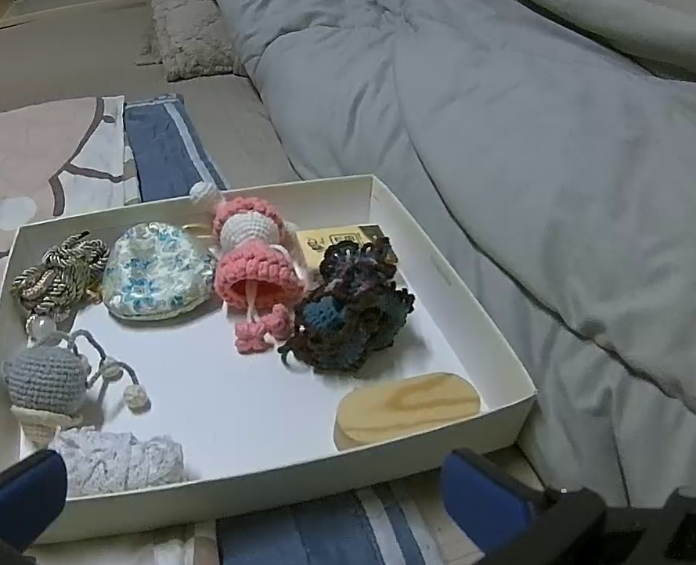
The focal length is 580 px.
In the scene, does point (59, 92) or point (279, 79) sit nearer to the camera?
point (279, 79)

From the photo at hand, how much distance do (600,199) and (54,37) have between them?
1066 mm

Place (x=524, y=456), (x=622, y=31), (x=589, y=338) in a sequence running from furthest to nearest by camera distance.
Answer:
(x=622, y=31) > (x=524, y=456) > (x=589, y=338)

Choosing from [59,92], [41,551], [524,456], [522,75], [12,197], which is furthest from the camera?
[59,92]

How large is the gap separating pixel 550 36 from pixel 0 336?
0.636 m

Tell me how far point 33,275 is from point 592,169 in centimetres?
41.3

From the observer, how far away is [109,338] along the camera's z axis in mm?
399

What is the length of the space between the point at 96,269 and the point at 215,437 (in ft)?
0.599

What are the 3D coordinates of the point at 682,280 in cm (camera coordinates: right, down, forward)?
(19.6, -0.3, 29.9)

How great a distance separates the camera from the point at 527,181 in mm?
400

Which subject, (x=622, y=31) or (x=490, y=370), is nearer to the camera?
(x=490, y=370)

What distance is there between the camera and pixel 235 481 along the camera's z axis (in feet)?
0.886

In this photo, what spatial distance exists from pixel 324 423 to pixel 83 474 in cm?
15.3

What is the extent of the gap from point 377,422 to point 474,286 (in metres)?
0.131

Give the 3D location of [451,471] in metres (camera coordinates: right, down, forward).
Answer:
(0.023, 0.041, 0.121)

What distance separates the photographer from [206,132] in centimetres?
71.6

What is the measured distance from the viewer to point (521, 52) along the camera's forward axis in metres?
0.545

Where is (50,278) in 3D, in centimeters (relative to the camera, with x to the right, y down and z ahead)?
(-22.0, -0.5, 39.2)

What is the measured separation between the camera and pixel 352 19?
70.9 centimetres

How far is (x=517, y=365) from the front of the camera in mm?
345

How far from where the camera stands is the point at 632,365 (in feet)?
0.958

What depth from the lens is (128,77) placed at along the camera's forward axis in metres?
0.867

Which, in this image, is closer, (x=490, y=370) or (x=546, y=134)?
(x=490, y=370)
